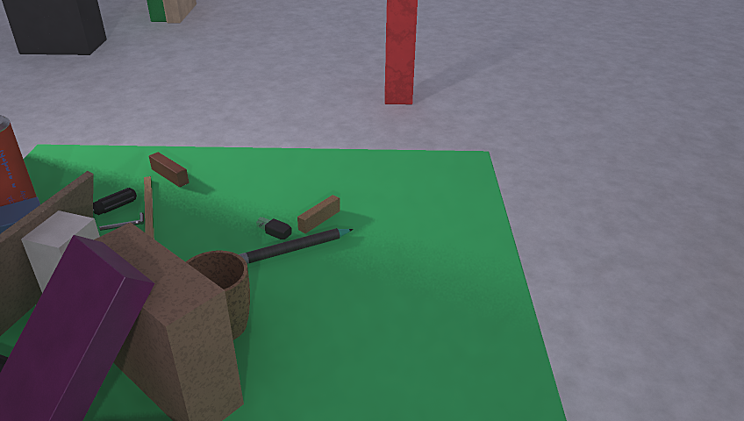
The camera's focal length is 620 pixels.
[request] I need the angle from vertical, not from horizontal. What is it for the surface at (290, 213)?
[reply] 90 degrees
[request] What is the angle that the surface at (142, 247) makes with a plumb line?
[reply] 90 degrees
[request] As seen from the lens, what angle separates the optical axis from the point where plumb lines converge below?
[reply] 56 degrees
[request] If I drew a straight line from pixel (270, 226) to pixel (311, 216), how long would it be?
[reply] 4.7 centimeters
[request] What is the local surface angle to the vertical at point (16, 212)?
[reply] 90 degrees
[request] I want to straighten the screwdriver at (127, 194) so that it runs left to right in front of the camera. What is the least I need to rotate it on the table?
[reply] 46 degrees
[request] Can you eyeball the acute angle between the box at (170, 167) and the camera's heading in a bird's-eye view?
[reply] 48 degrees
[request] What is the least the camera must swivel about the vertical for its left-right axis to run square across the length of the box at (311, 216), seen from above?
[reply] 39 degrees
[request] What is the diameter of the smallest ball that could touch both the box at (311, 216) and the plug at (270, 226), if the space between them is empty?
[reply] 1.0 centimeters
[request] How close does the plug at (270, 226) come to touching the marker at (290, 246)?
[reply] 1.3 centimeters
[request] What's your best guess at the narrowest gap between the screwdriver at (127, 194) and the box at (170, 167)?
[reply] 5.0 centimeters
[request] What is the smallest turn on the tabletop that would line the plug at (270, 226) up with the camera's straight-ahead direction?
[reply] 59 degrees
